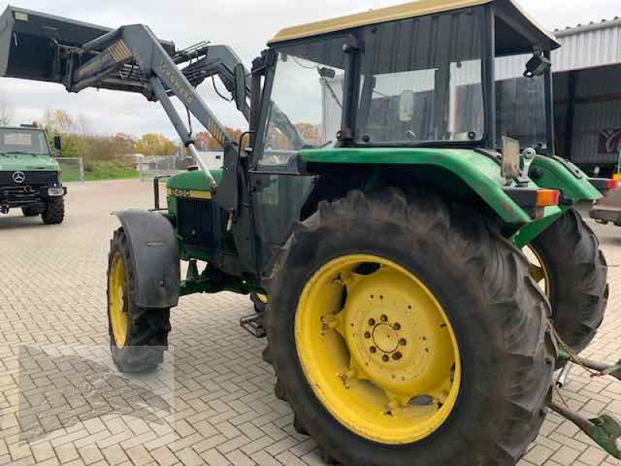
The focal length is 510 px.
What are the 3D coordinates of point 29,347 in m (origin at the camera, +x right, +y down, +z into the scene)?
(-2.38, 0.97, 4.33)

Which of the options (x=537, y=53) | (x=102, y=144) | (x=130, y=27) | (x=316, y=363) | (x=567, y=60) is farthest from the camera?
(x=102, y=144)

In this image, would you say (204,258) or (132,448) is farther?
(204,258)

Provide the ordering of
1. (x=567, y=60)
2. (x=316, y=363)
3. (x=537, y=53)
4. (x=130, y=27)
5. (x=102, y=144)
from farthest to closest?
(x=102, y=144) → (x=567, y=60) → (x=130, y=27) → (x=537, y=53) → (x=316, y=363)

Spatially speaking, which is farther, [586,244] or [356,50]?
[586,244]

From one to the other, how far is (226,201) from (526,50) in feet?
7.47

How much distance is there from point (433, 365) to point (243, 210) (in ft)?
5.87

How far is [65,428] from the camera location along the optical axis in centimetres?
303

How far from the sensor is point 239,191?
3613 mm

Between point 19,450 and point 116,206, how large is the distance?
49.4ft

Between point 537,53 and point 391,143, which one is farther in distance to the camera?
point 537,53

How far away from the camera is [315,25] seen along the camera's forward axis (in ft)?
9.72

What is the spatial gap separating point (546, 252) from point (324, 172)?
1.74 m

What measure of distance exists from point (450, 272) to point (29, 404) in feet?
9.41

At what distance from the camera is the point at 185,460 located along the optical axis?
2.71 meters

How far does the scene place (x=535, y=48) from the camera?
329cm

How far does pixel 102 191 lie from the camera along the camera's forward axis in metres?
23.4

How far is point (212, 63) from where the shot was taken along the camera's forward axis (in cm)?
487

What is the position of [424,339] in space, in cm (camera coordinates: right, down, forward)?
(55, 51, 245)

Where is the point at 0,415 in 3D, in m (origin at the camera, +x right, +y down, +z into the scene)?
(-1.94, 1.14, 3.19)

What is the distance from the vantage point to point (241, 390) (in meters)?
3.54

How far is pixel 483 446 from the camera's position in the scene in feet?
6.78

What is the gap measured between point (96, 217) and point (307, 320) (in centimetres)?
1319
